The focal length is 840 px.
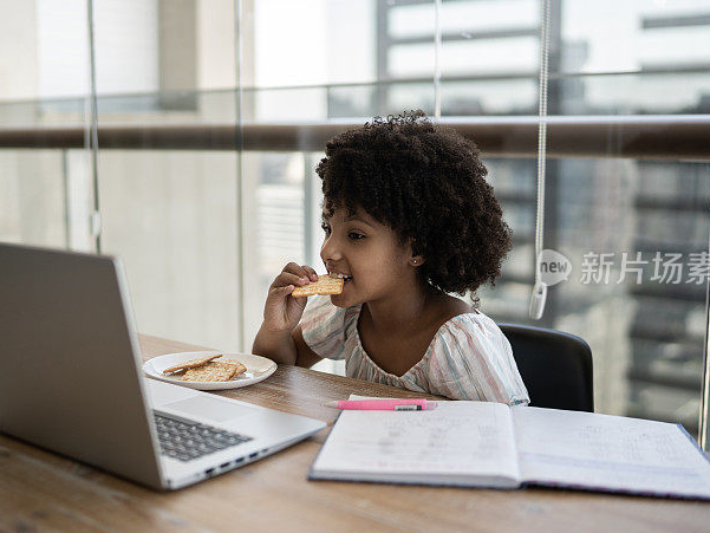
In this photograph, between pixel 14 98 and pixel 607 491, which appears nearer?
pixel 607 491

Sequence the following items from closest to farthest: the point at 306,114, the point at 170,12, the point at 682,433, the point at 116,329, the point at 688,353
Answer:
the point at 116,329 < the point at 682,433 < the point at 688,353 < the point at 306,114 < the point at 170,12

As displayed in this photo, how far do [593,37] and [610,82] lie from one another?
171 mm

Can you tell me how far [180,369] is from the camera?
1398 millimetres

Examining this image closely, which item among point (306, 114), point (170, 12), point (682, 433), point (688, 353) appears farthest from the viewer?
point (170, 12)

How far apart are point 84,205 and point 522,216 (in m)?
1.95

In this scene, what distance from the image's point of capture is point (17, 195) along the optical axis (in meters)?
3.57

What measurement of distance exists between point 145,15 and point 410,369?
7.94 ft

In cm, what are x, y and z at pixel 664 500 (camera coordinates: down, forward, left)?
(24, 88, -32)

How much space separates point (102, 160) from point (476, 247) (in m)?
2.20

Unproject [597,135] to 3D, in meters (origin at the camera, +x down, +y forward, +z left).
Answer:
(-0.33, 2.16, -0.61)

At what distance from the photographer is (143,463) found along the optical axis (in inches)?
35.2

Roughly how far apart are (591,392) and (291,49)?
202 cm

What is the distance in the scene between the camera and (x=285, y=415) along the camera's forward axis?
1148 millimetres

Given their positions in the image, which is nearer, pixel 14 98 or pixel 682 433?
pixel 682 433

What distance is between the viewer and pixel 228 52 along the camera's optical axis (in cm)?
326

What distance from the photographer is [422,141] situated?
62.5 inches

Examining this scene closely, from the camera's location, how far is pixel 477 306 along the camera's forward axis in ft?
5.94

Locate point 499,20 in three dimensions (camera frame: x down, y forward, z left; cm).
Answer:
(-74, 255, -43)

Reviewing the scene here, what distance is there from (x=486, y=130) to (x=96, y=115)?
5.87 ft

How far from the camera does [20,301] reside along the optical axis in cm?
94

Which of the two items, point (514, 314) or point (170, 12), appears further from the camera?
point (170, 12)

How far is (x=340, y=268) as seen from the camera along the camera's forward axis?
1.53 meters
